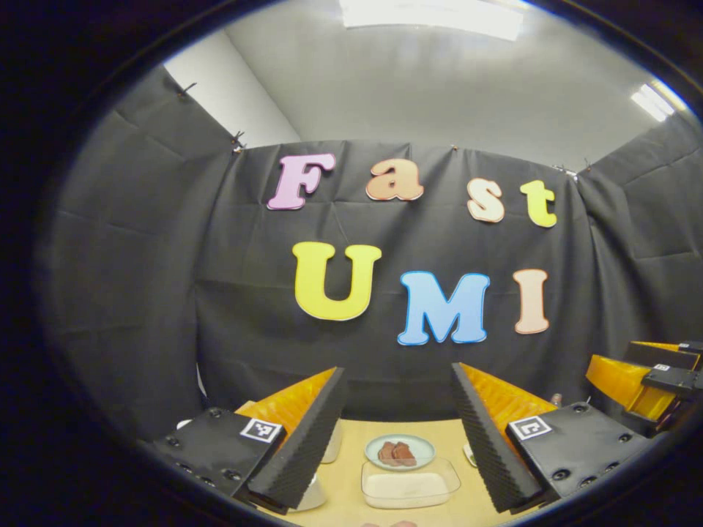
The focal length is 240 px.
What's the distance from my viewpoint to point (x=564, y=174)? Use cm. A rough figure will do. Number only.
74

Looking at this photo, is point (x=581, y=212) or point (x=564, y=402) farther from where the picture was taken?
point (x=581, y=212)

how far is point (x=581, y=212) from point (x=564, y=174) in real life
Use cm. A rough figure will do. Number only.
39

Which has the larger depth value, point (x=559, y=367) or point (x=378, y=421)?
point (x=378, y=421)

